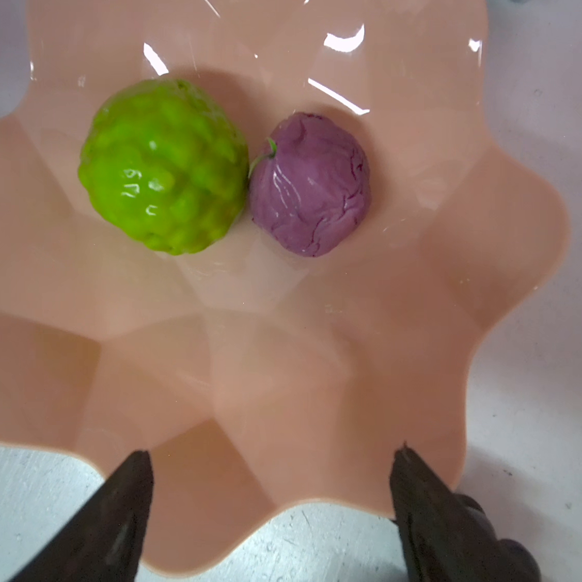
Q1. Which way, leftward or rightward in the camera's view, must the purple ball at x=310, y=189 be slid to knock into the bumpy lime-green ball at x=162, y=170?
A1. Leftward.

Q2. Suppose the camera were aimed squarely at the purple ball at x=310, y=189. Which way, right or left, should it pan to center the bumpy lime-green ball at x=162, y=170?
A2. Left.

